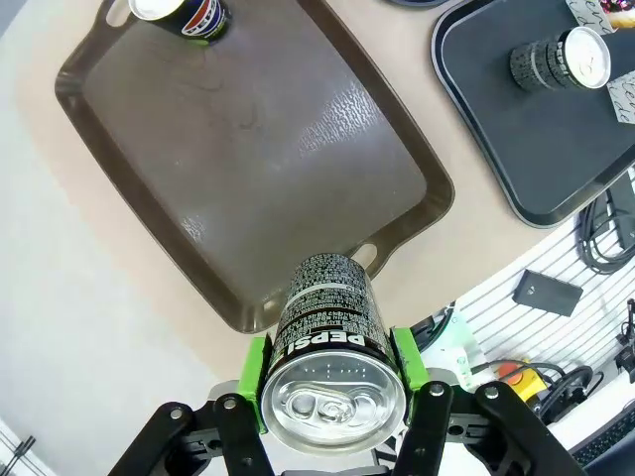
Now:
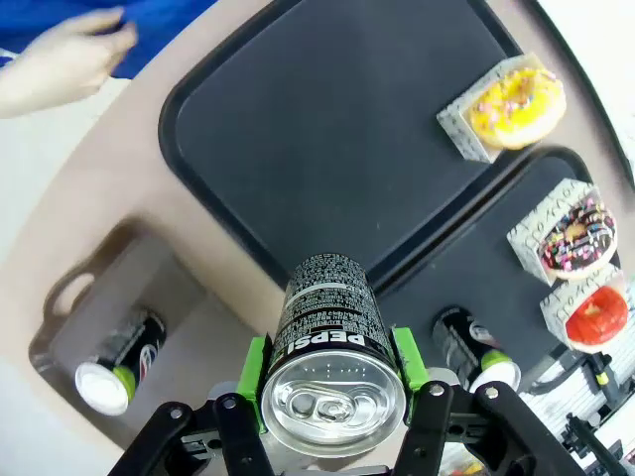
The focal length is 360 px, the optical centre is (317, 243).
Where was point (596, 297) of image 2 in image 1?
out of view
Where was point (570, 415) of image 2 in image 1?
[631, 301]
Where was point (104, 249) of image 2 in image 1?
out of view
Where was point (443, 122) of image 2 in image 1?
out of view
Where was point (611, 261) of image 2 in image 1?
out of view
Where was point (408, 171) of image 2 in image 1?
out of view
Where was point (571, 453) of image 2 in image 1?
[622, 374]
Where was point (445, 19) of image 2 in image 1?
out of view
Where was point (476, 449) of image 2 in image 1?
on the gripper
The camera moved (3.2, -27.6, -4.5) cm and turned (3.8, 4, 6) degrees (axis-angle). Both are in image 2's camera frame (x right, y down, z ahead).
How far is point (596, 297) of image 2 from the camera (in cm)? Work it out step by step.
In image 1: out of view, so can't triangulate
Estimated depth: about 32.8 cm
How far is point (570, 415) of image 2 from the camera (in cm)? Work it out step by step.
In image 1: (631, 301)
Lens distortion: too large to triangulate
Estimated depth: about 55.3 cm
